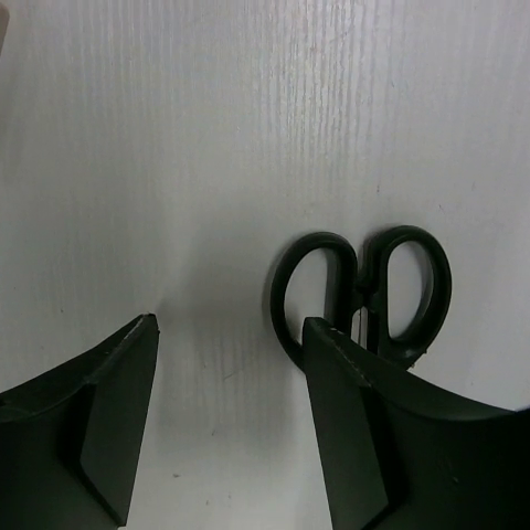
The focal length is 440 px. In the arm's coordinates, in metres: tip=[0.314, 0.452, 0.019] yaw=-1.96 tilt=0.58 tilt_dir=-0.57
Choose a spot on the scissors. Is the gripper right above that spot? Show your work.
Scissors: pixel (356, 289)
Going straight down, the gripper lands at: (225, 314)
Offset right in the picture: about 0.046 m
Offset up in the picture: about 0.009 m
Picture right, in the arm's axes = (cos(yaw), sin(yaw)) = (cos(-1.96), sin(-1.96)) = (-0.379, -0.925)
Picture up, in the arm's axes = (-sin(yaw), cos(yaw)) = (0.925, -0.379)
Move = offset right * picture right + offset up * picture up = 0.046 * (-0.379, -0.925) + 0.009 * (0.925, -0.379) = (-0.009, -0.046) m
Goal = tip + move = (0.314, 0.452) + (-0.009, -0.046) = (0.305, 0.406) m
Length of the move = sqrt((-0.009)^2 + (-0.046)^2) = 0.047 m
Lined up (within 0.02 m)? 0.047 >= 0.02, so no
